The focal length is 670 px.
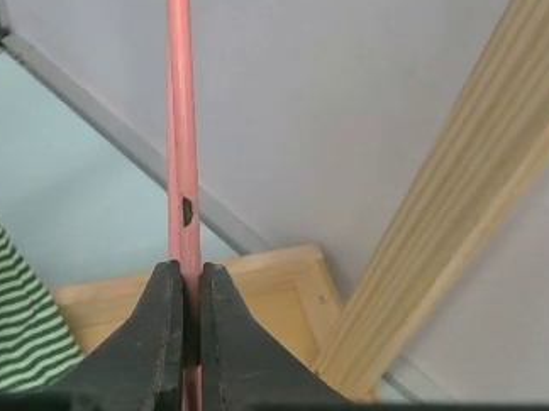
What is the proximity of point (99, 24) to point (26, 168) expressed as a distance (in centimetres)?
16.0

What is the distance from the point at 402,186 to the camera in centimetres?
47.6

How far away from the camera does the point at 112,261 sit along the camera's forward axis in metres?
0.597

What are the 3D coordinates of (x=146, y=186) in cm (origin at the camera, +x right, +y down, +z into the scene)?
(-12.8, -1.9, 65.3)

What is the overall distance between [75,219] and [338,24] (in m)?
0.321

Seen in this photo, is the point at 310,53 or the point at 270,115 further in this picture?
the point at 270,115

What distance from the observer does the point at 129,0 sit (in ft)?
1.880

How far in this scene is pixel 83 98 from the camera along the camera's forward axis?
716 millimetres

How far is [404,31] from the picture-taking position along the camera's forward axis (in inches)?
15.75

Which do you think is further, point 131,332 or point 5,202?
point 5,202

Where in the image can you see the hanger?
[175,44]

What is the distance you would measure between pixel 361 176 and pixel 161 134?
250mm

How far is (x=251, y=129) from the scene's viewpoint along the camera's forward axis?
1.828 ft

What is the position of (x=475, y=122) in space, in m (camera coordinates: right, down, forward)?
(0.086, -0.036, 0.297)

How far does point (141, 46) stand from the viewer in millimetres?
601

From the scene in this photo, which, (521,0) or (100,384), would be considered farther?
(521,0)

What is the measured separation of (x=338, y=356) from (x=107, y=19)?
0.375 m

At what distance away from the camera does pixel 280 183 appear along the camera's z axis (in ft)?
1.882
